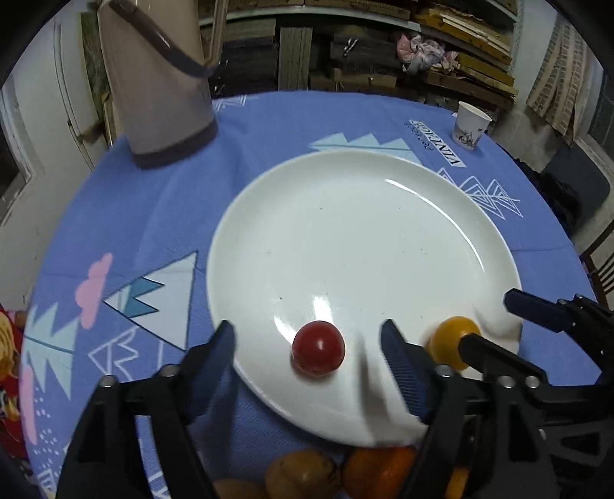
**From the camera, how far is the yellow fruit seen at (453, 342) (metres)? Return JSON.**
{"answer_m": 0.119}

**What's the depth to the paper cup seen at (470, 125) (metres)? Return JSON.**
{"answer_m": 0.307}

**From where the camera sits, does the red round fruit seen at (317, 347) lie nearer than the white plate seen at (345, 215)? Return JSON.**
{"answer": true}

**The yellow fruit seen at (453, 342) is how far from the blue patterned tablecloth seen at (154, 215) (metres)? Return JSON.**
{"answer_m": 0.303}

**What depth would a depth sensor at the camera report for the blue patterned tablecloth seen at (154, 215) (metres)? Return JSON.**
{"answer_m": 0.225}

